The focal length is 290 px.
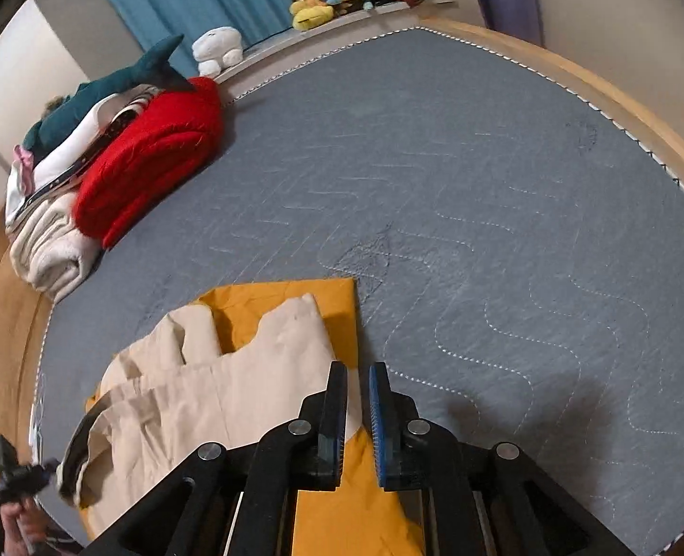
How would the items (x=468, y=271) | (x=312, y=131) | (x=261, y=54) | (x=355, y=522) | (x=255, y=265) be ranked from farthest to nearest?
(x=261, y=54) > (x=312, y=131) > (x=255, y=265) > (x=468, y=271) > (x=355, y=522)

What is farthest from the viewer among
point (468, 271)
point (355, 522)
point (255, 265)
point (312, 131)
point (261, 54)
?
point (261, 54)

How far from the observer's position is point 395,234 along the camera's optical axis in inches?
13.95

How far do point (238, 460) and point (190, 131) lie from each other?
834 millimetres

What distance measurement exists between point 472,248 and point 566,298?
0.12 metres

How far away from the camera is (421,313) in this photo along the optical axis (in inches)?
11.43

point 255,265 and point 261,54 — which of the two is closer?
point 255,265

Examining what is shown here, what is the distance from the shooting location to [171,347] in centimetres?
34.5

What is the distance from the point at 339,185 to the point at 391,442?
414 mm

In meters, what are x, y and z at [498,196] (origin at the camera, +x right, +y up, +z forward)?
(0.197, 0.105, 0.323)

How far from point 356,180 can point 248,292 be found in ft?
0.77

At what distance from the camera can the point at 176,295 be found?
1.572ft

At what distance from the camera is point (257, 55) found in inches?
35.81

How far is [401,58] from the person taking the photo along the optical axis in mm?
682

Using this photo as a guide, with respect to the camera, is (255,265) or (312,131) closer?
(255,265)

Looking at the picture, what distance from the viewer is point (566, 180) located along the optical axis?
293mm

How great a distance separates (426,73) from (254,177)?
489 millimetres

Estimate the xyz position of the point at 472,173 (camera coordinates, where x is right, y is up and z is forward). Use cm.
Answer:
(17.8, 14.5, 35.8)

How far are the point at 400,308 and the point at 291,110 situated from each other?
677mm

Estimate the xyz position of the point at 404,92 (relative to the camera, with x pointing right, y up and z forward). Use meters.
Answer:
(0.134, 0.417, 0.549)

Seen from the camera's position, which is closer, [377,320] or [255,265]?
[377,320]

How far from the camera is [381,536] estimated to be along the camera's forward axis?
0.541 feet

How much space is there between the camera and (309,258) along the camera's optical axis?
0.39m
